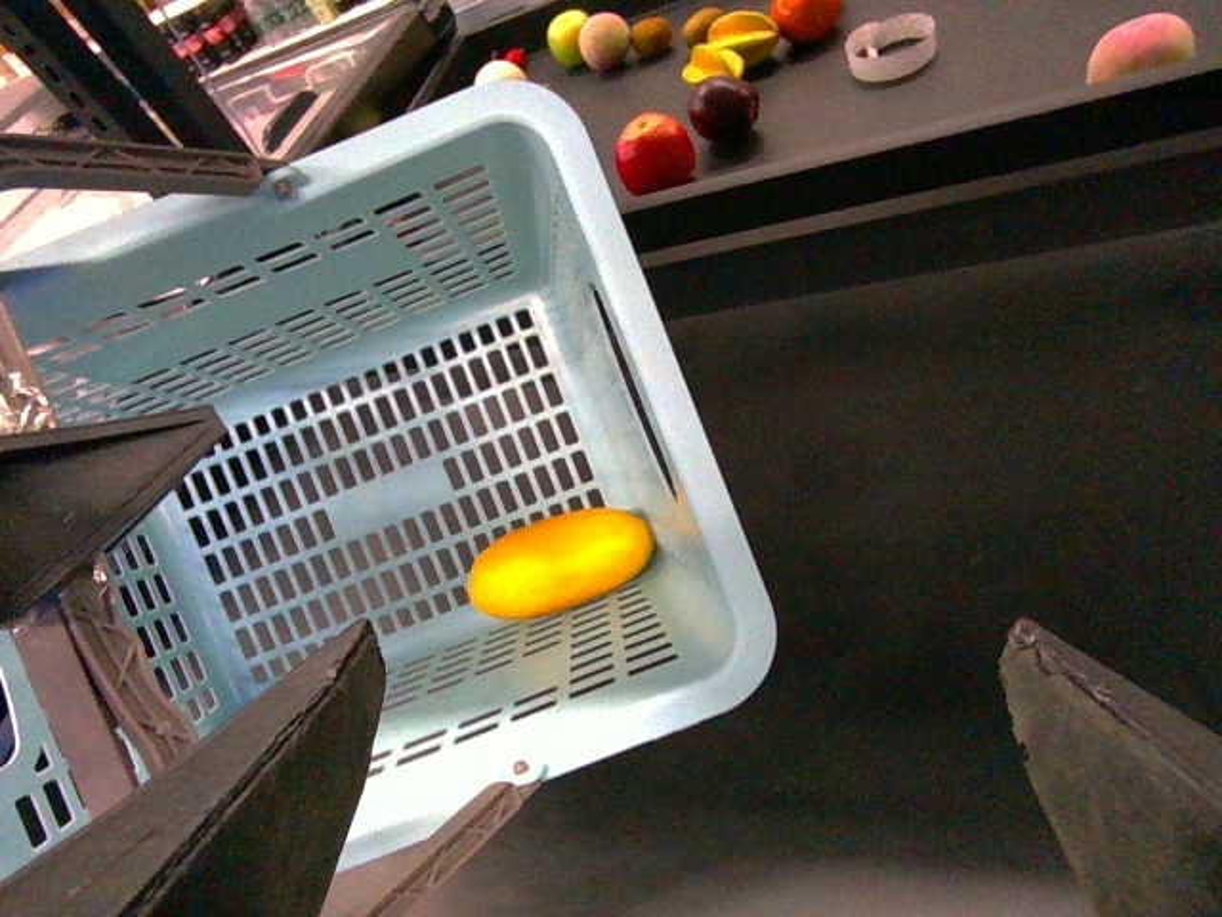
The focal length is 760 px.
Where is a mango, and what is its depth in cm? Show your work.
Location: (558, 562)
Endpoints: (546, 520), (575, 607)
Size in pixels = sqrt((575 - 546)**2 + (607 - 520)**2) = 92 px
Actual size ~ 5.6 cm
Depth = focal length * actual size / size in pixels = 760 * 5.6 / 92 = 46.3 cm
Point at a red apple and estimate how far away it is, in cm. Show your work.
Location: (653, 151)
Endpoints: (615, 162), (693, 140)
Size in pixels = sqrt((693 - 615)**2 + (162 - 140)**2) = 81 px
Actual size ~ 9.3 cm
Depth = focal length * actual size / size in pixels = 760 * 9.3 / 81 = 87.3 cm
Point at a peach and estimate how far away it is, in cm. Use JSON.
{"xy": [1144, 42], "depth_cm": 68.6}
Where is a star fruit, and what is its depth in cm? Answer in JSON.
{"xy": [736, 39], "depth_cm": 99.6}
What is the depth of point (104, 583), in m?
0.221
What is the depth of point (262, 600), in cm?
51.7
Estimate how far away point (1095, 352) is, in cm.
56.2
